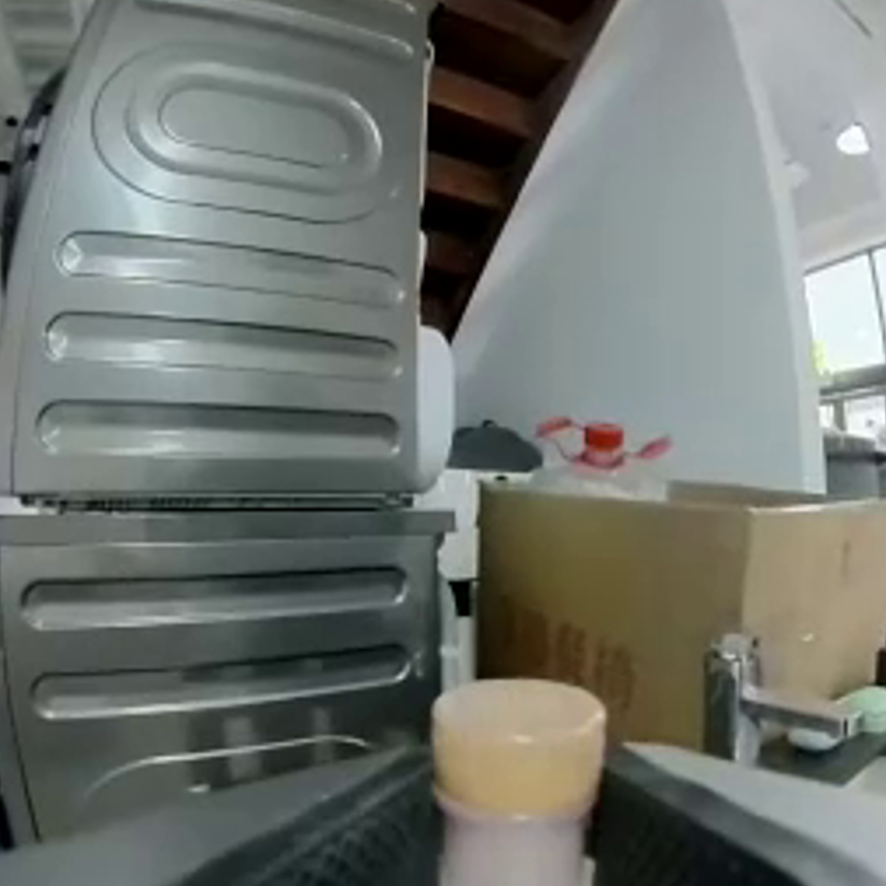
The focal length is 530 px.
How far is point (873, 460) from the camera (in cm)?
142.0
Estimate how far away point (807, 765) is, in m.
0.515
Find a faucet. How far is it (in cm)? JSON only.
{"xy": [740, 705], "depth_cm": 47.0}
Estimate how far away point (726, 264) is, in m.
1.170
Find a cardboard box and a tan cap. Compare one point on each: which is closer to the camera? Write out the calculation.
Cardboard box: at (600, 593), depth ≈ 69.8 cm
Tan cap: at (513, 747), depth ≈ 10.2 cm
Depths: 10.2 < 69.8
Closer: tan cap
